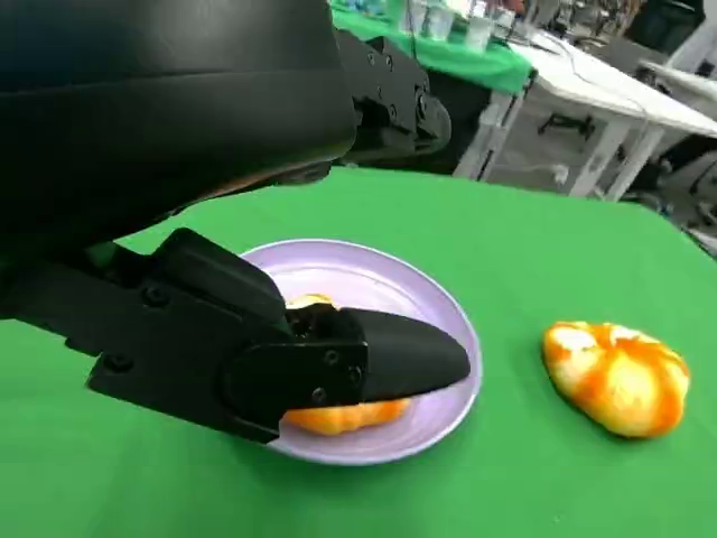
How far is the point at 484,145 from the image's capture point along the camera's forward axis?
1038mm

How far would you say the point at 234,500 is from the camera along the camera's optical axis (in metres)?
0.221

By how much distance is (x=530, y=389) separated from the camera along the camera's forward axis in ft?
1.071

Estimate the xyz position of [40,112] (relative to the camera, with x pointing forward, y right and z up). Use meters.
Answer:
(0.053, -0.039, 0.019)

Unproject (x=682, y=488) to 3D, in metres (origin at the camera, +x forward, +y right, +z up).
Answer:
(0.288, 0.210, -0.144)

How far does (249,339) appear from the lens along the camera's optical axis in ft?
0.305

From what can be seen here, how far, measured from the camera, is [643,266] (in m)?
0.519

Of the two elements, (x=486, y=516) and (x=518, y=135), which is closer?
(x=486, y=516)

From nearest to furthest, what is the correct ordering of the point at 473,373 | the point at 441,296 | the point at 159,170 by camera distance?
1. the point at 159,170
2. the point at 473,373
3. the point at 441,296

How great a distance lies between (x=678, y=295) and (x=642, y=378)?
0.249 m

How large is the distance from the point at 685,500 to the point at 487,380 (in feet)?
0.462

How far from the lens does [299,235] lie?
409mm

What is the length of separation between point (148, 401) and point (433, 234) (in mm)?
400

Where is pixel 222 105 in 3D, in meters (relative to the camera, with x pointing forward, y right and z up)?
(0.065, -0.021, 0.024)

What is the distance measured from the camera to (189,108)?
0.062 metres

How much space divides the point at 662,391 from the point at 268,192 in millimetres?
378

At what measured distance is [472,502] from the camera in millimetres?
248

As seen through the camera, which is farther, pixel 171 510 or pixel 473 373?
pixel 473 373

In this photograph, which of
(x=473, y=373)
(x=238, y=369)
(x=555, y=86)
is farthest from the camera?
(x=555, y=86)

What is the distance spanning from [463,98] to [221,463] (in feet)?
2.998

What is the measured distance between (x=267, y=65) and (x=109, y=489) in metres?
0.226

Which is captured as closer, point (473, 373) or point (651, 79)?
point (473, 373)

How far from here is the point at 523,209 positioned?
565 millimetres
